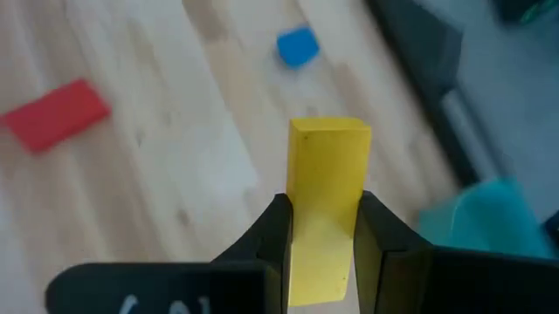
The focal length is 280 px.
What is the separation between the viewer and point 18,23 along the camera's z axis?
0.742ft

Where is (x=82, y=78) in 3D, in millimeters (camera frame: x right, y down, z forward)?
(-166, -67, 232)

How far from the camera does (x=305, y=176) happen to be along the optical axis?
9.0 centimetres

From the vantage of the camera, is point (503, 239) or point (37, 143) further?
point (503, 239)

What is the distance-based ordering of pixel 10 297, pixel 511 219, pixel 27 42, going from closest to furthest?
pixel 10 297 → pixel 27 42 → pixel 511 219

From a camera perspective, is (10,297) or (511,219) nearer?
(10,297)

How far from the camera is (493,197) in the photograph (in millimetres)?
291

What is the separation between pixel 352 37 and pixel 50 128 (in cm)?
31.7

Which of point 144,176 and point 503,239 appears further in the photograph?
point 503,239

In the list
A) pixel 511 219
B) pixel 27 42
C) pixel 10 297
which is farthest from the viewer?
pixel 511 219

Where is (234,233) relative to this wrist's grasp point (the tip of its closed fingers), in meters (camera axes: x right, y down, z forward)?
(-0.052, 0.046, 0.134)

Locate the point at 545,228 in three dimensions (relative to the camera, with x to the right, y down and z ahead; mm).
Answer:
(328, 87, 350)

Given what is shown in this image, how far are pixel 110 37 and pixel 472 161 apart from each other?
0.409 m

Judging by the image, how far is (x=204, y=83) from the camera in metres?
0.267

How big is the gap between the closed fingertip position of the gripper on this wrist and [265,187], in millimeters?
156

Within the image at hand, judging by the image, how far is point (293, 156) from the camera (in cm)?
9.1

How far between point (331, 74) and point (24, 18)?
0.921 ft

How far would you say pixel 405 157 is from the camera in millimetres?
327

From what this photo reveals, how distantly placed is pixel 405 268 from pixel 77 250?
0.233 meters

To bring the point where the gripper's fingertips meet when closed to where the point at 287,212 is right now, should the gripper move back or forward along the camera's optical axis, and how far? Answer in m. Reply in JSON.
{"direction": "back", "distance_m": 0.022}

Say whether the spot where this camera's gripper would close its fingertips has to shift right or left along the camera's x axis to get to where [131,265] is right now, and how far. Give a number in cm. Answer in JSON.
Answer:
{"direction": "left", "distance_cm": 2.9}

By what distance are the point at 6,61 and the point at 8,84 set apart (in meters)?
0.019

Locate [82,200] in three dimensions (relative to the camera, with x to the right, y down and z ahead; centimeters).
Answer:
(-15.1, 3.1, 21.2)

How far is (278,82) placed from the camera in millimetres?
294

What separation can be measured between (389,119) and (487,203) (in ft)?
0.450

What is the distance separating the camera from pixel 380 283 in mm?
64

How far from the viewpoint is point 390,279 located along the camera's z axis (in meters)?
0.059
